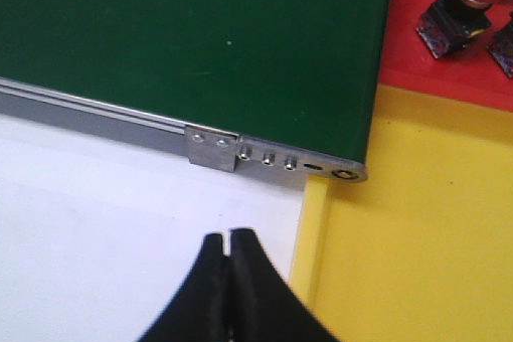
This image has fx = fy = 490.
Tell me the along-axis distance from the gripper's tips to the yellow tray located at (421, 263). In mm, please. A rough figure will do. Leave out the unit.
189
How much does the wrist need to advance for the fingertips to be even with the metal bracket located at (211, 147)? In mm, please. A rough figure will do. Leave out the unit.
195
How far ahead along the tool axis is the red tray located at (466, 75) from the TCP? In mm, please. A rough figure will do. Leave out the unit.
285
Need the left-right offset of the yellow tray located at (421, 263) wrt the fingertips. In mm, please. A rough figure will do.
129 to the right
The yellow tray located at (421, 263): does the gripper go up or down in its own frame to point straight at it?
down
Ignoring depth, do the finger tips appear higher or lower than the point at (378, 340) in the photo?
higher
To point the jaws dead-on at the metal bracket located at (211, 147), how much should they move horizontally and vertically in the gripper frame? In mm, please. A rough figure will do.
13 to the left and 47 down
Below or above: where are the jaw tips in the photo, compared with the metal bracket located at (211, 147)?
below
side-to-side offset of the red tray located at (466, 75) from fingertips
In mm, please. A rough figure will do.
183 to the right
